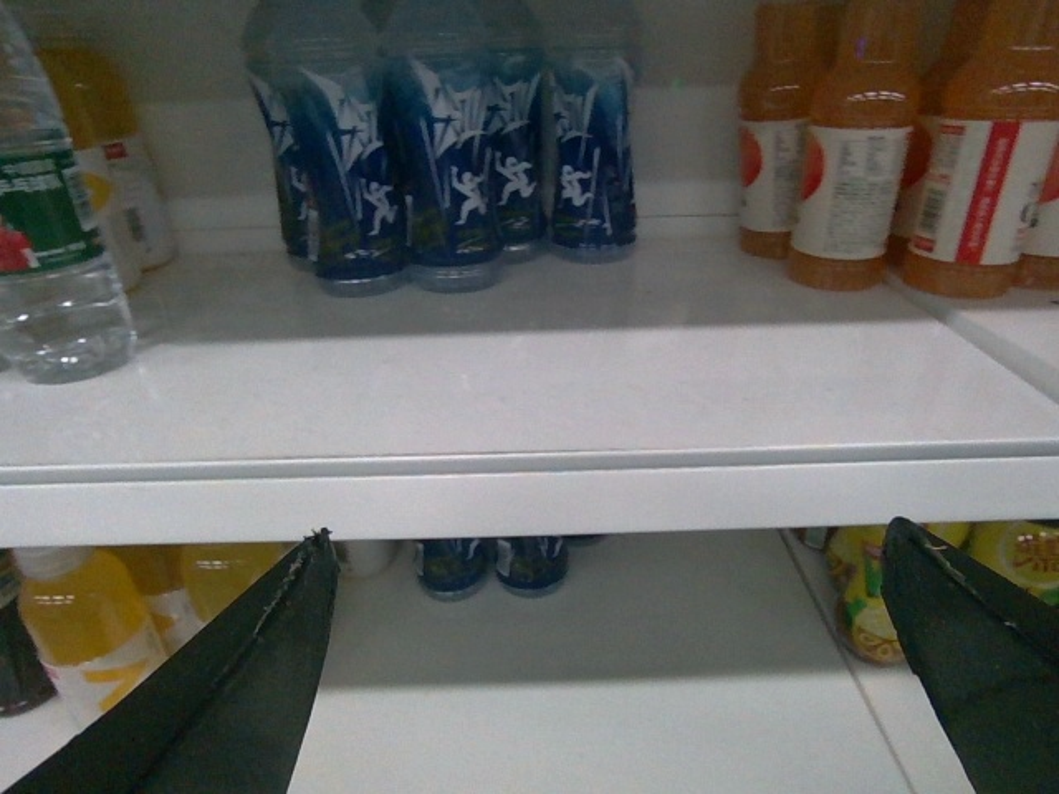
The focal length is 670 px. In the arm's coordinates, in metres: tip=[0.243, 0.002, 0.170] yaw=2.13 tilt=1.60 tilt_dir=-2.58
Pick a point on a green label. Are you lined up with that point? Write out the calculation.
Green label: at (50, 232)
Going straight down, the gripper lands: below the image
Error right in the image ≈ -0.254 m
Error up in the image ≈ 0.256 m
Image right, in the arm's axes = (cos(yaw), sin(yaw)) = (cos(2.13), sin(2.13)) = (-0.531, 0.848)
Image up, in the arm's axes = (-sin(yaw), cos(yaw)) = (-0.848, -0.531)
Move = error right × image right + error up × image up = -0.254 × (-0.531, 0.848) + 0.256 × (-0.848, -0.531) = (-0.082, -0.351) m
New position = tip + move = (0.243, 0.002) + (-0.082, -0.351) = (0.161, -0.349) m
Distance to move = √((-0.082)² + (-0.351)²) = 0.360 m
Lined up (within 0.02 m)? 0.360 ≥ 0.02, so no
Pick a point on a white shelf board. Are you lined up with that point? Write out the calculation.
White shelf board: at (546, 399)
Going straight down, the gripper lands: below the image
Error right in the image ≈ -0.008 m
Error up in the image ≈ 0.220 m
Image right, in the arm's axes = (cos(yaw), sin(yaw)) = (cos(2.13), sin(2.13)) = (-0.531, 0.848)
Image up, in the arm's axes = (-sin(yaw), cos(yaw)) = (-0.848, -0.531)
Move = error right × image right + error up × image up = -0.008 × (-0.531, 0.848) + 0.220 × (-0.848, -0.531) = (-0.182, -0.124) m
New position = tip + move = (0.243, 0.002) + (-0.182, -0.124) = (0.061, -0.122) m
Distance to move = √((-0.182)² + (-0.124)²) = 0.220 m
Lined up (within 0.02 m)? 0.220 ≥ 0.02, so no
